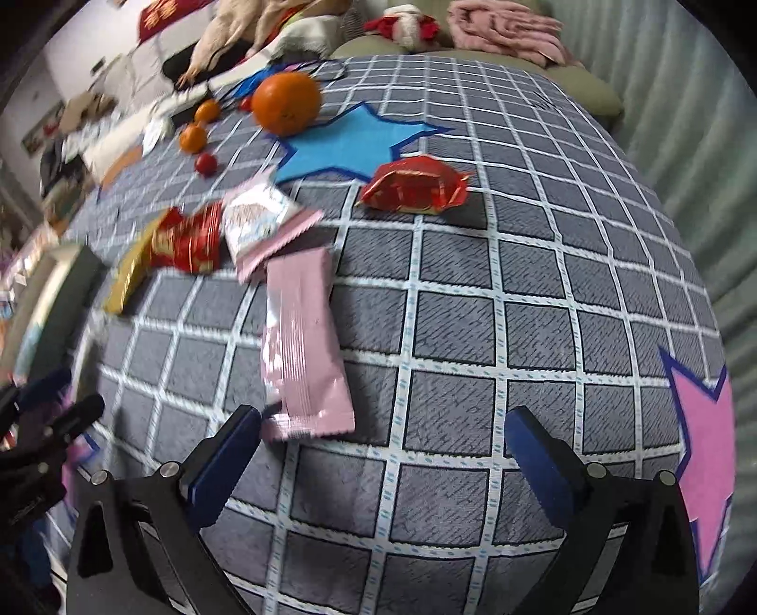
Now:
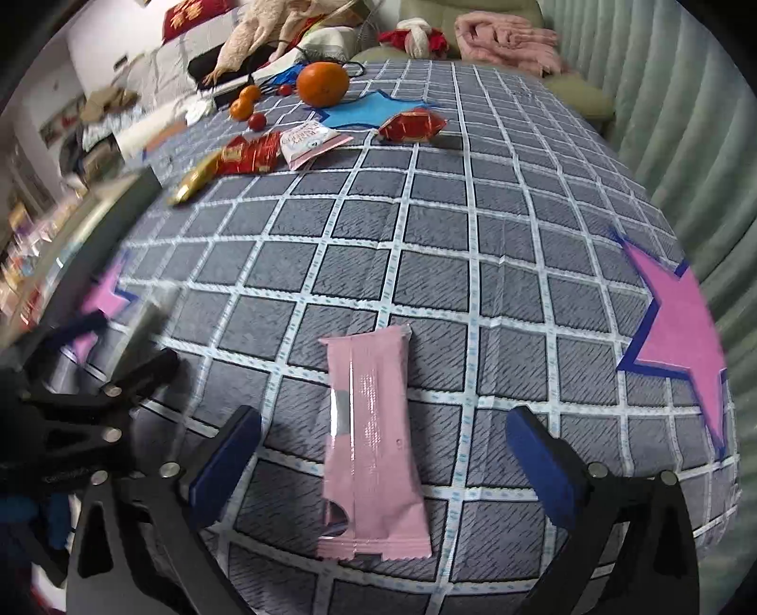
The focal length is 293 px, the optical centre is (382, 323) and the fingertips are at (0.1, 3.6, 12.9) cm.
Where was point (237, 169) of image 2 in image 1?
[174, 265]
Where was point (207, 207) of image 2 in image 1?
[147, 329]
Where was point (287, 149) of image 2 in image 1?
[231, 238]
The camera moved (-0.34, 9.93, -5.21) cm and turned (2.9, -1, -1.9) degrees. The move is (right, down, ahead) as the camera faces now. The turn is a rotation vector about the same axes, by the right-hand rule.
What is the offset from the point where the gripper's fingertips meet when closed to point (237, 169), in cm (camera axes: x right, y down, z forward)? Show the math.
Match in image 1: (174, 265)
Lens distortion: too large to triangulate
Depth by eye ≈ 20.5 cm
Right of the camera ≈ -12.5 cm
Down from the camera ≈ -13.3 cm
Offset = (right, down, depth) - fingertips = (-12.5, -13.3, 20.5) - (0.1, 3.6, 12.9) = (-12.6, -16.9, 7.6) cm
Would the fingertips close on that exact spot? no
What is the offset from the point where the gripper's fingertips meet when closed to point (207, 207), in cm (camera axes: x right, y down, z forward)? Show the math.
Match in image 1: (147, 329)
Lens distortion: too large to triangulate
Depth by eye ≈ 19.4 cm
Right of the camera ≈ -14.2 cm
Down from the camera ≈ -9.4 cm
Offset = (right, down, depth) - fingertips = (-14.2, -9.4, 19.4) - (0.1, 3.6, 12.9) = (-14.3, -13.0, 6.5) cm
Would the fingertips close on that exact spot? no
